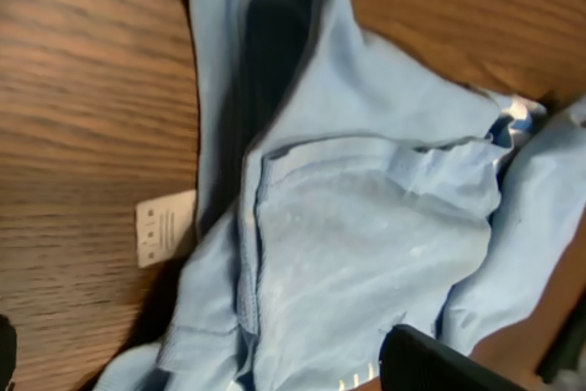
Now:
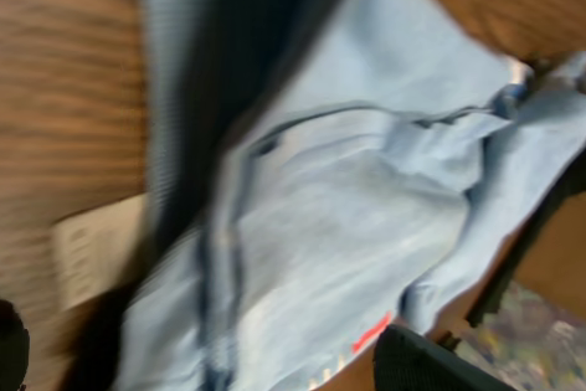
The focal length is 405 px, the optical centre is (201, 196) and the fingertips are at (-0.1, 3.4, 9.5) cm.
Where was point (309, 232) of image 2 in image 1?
[317, 225]
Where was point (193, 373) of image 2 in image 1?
[229, 332]
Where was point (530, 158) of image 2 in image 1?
[550, 187]
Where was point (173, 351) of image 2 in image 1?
[213, 309]
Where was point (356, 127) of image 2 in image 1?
[358, 149]
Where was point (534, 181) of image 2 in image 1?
[558, 209]
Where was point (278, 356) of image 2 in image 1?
[302, 340]
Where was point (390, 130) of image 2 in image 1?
[392, 155]
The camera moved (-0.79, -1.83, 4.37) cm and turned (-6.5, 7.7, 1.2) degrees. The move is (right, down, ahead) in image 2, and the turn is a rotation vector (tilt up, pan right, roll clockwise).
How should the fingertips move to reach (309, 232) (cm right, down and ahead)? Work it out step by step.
Match in image 1: (317, 225)
Lens distortion: small
Corrected for the turn = (317, 225) rotated by (6.5, -7.7, -1.2) degrees = (260, 177)
Parallax in y = 177 - 232 = -55 px
Pixels from centre = 177 - 196 = -19 px
Depth = (focal length * move down - pixels from centre * move ahead) / parallax = (405 * (-1.83) - (-19) * 4.37) / (-55) = (-741.15 - (-83.03)) / (-55) = -658.12 / (-55) = 12.0 cm
Right of the camera = (x - centre x) * depth / focal length = (309 - 201) * 12.0 / 405 = 3.2 cm
Down from the camera = (y - centre y) * depth / focal length = (232 - 196) * 12.0 / 405 = 1.1 cm
Offset = (right, down, depth) - fingertips = (3.2, 1.1, 12.0) - (-0.1, 3.4, 9.5) = (3.3, -2.3, 2.5) cm
Between the fingers? no
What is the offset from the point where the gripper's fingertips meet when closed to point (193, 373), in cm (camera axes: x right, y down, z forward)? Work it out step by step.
Match in image 1: (229, 332)
Lens distortion: small
Corrected for the turn = (229, 332) rotated by (6.5, -7.7, -1.2) degrees = (177, 282)
Parallax in y = 282 - 373 = -91 px
Pixels from centre = 282 - 196 = 86 px
Depth = (focal length * move down - pixels from centre * move ahead) / parallax = (405 * (-1.83) - 86 * 4.37) / (-91) = (-741.15 - 375.82) / (-91) = -1116.97 / (-91) = 12.3 cm
Right of the camera = (x - centre x) * depth / focal length = (193 - 201) * 12.3 / 405 = -0.2 cm
Down from the camera = (y - centre y) * depth / focal length = (373 - 196) * 12.3 / 405 = 5.4 cm
Offset = (right, down, depth) - fingertips = (-0.2, 5.4, 12.3) - (-0.1, 3.4, 9.5) = (-0.1, 2.0, 2.8) cm
Between the fingers? no
